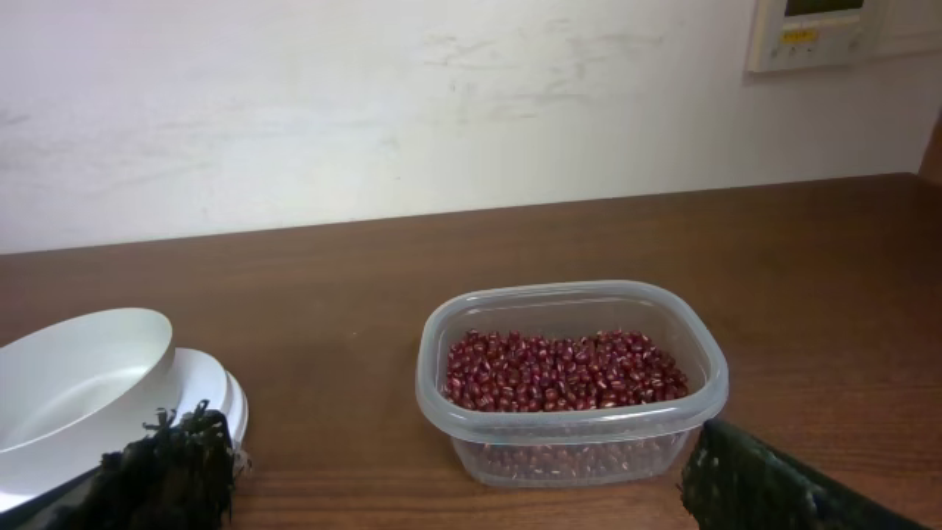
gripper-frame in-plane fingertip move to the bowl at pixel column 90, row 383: Left: 26 cm, down: 14 cm.
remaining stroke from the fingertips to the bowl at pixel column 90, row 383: 18 cm.
